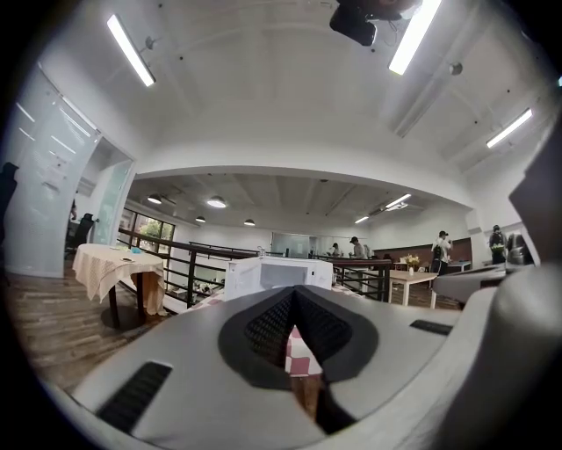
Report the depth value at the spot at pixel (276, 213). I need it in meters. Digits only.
5.11
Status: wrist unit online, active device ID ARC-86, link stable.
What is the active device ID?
ARC-86
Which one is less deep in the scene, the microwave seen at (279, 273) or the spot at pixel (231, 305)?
spot at pixel (231, 305)
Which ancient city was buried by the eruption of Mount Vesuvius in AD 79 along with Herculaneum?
Pompeii
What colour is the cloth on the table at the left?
Beige
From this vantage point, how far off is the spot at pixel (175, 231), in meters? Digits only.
4.64
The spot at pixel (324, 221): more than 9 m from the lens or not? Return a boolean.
False
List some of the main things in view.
Gripper, microwave, tables, railings, ceiling lights, people, flowers
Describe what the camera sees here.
A grey gripper with black textured fingers fills the foreground, pointing towards a white microwave. Behind it is a large white room with dark railings, tables and a few people in the background. Long bright lights hang from the ceiling, and a glass partition stands on the left.
